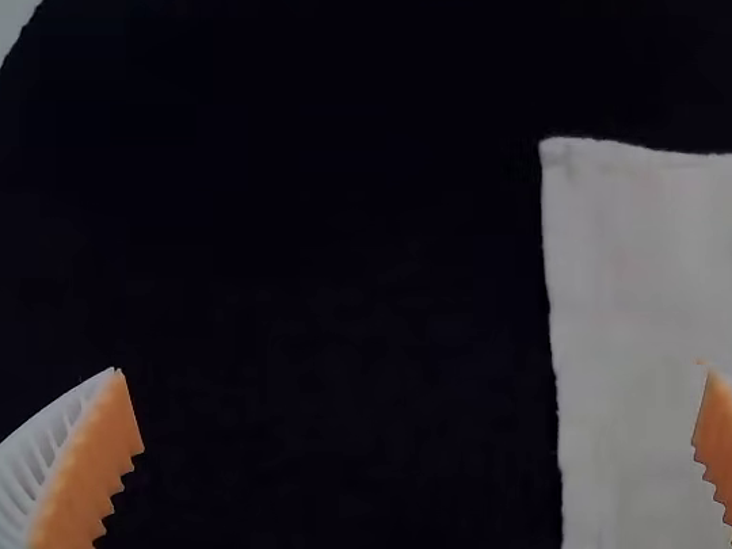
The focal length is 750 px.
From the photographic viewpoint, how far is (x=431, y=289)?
0.291 meters

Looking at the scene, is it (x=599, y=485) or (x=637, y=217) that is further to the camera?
(x=637, y=217)

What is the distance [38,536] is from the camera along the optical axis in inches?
3.39

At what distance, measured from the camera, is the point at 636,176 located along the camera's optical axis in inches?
12.70

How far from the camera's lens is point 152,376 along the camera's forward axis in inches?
10.66

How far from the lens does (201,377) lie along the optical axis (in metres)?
0.270

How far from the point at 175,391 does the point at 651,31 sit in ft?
1.062

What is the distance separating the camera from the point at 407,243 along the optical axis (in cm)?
30.4

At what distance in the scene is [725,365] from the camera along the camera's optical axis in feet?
0.873

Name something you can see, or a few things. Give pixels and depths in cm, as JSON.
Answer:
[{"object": "towel", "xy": [673, 339], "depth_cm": 27.4}]

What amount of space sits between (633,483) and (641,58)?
0.241 metres

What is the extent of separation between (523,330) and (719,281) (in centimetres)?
9.2

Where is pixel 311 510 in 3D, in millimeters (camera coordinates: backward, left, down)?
(-241, 20, 80)

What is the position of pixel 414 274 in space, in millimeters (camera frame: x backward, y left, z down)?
(-295, -19, 0)

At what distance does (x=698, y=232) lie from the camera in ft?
0.996

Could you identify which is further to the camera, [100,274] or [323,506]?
[100,274]

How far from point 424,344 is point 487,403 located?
0.033m

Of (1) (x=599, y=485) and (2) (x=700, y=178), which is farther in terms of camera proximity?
(2) (x=700, y=178)
